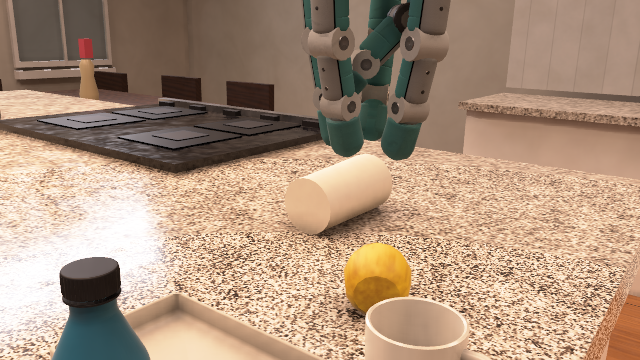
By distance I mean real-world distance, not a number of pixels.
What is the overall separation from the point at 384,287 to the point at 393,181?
2.218ft

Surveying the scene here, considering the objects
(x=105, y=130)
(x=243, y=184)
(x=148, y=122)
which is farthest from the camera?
(x=148, y=122)

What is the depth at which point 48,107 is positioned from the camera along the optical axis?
96.06 inches

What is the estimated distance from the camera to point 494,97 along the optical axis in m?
3.33

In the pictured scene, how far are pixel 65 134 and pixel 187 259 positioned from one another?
1046 mm

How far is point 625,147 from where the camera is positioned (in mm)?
2672

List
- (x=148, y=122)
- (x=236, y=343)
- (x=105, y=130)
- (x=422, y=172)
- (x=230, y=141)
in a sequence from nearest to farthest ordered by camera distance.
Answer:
1. (x=236, y=343)
2. (x=422, y=172)
3. (x=230, y=141)
4. (x=105, y=130)
5. (x=148, y=122)

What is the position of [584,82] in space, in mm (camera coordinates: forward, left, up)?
(3322, -1633, 602)

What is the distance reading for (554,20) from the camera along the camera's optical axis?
3355 mm

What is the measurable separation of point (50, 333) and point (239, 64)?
548.0 centimetres

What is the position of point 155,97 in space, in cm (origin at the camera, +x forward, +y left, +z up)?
(422.3, 129.2, 64.8)

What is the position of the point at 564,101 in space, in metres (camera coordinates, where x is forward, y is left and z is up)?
(3.184, -1.447, 0.465)

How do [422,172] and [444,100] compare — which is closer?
[422,172]

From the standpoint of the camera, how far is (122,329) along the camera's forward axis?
0.32 metres

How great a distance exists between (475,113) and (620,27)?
100.6 cm

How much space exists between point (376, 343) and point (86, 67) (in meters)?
3.81

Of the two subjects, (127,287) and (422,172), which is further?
(422,172)

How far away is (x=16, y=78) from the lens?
4.81 m

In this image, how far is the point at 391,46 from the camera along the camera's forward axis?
0.981 ft

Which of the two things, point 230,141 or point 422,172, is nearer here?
point 422,172

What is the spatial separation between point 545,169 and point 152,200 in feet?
3.30

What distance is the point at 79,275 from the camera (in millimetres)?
299

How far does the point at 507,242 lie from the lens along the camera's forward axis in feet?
2.99
